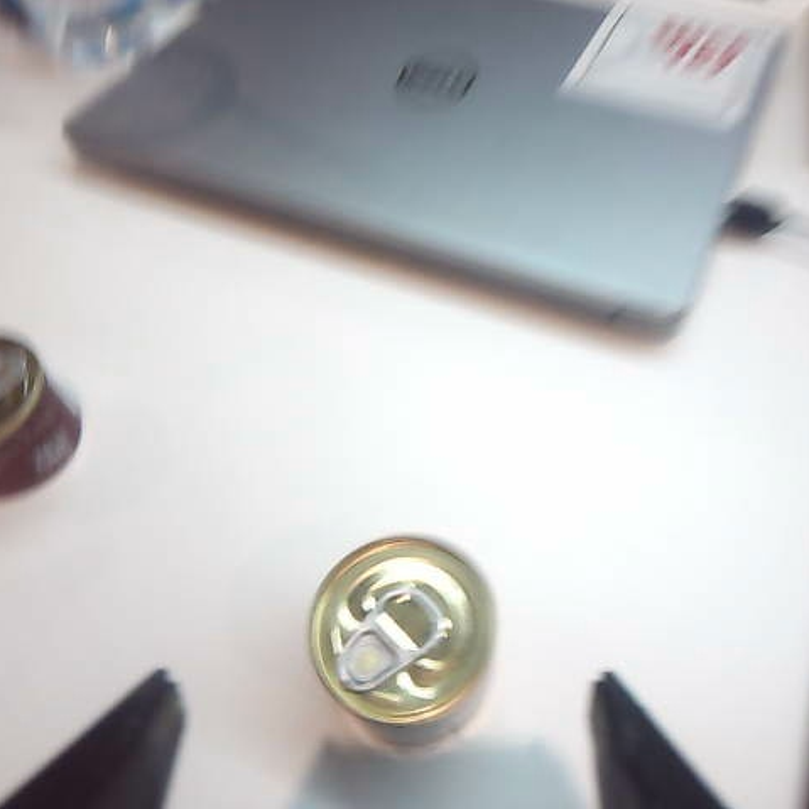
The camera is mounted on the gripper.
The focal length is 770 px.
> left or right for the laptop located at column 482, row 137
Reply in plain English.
Measured against the claw, the laptop located at column 482, row 137 lies right.
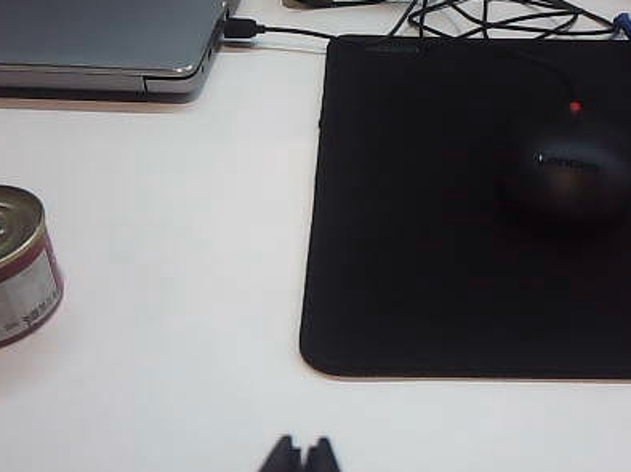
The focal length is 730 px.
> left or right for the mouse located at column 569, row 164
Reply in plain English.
Measured against the claw, the mouse located at column 569, row 164 lies right.
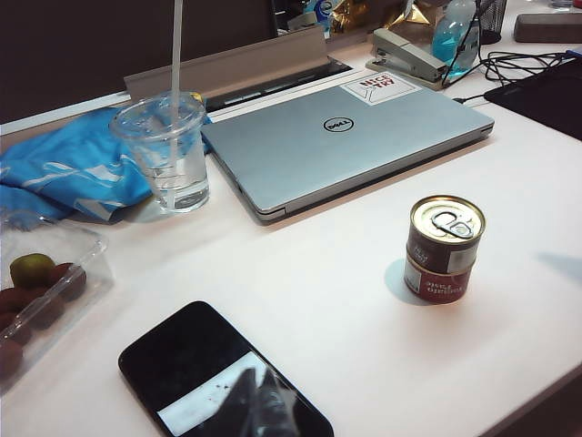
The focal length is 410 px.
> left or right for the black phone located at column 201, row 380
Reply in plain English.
Measured against the claw, the black phone located at column 201, row 380 lies left.
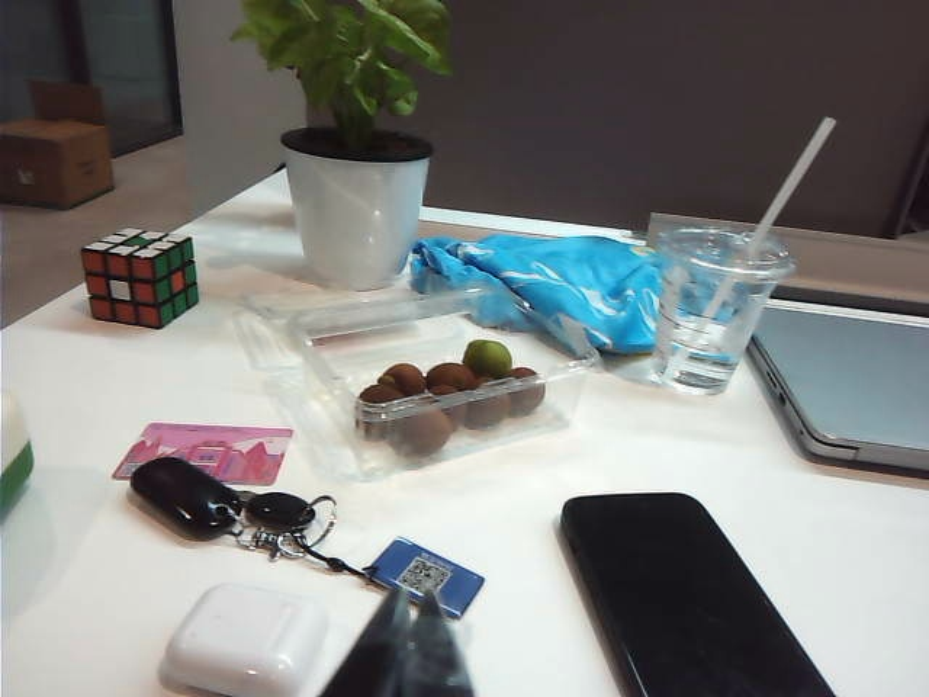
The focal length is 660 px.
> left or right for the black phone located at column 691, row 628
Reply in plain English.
Measured against the claw, the black phone located at column 691, row 628 lies right.
